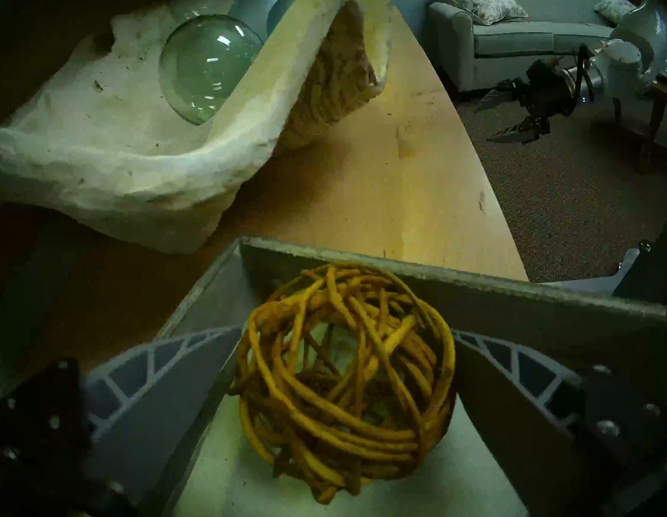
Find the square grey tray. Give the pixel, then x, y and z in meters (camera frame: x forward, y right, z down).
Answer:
(464, 281), at (0.106, 0.050, 0.009)

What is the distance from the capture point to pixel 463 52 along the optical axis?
1671mm

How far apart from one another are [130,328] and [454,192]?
27.1 cm

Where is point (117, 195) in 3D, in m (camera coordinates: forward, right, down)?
(0.090, -0.075, -0.022)

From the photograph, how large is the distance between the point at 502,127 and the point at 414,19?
143.5cm

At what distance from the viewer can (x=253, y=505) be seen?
0.109m

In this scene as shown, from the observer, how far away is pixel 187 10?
11.82 inches

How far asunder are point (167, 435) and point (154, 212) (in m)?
0.078

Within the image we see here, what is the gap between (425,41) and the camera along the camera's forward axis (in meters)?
2.290

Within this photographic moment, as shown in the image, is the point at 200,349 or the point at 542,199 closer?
the point at 200,349

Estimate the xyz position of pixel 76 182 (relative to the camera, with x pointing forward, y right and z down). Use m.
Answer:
(0.079, -0.084, -0.025)

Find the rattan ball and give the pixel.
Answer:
(343,383)

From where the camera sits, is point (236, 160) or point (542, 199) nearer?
point (236, 160)

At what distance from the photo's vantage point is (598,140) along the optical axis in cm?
135.0

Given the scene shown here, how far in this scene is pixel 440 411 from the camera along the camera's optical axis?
0.078 m

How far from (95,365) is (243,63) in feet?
0.914

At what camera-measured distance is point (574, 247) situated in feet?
3.253

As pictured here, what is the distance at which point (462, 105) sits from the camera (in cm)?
191.0

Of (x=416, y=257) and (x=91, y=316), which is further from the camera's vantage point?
(x=91, y=316)
